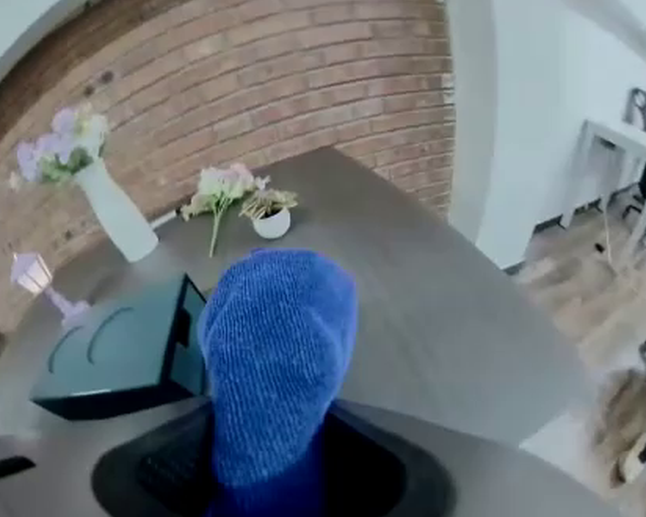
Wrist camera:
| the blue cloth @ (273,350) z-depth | 3.1 inches |
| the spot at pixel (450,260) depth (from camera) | 11.3 inches |
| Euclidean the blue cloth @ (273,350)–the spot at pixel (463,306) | 9.0 inches |
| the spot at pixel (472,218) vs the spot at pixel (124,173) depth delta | 13.4 inches |
